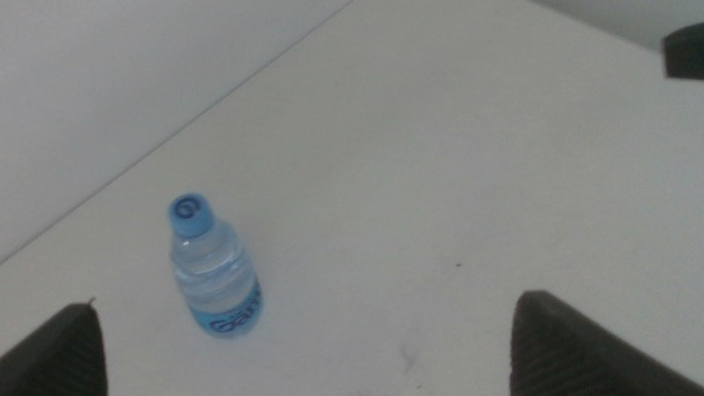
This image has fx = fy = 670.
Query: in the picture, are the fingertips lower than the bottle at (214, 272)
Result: yes
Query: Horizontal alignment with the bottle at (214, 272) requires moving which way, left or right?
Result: left
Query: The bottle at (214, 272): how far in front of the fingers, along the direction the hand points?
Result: approximately 355 mm
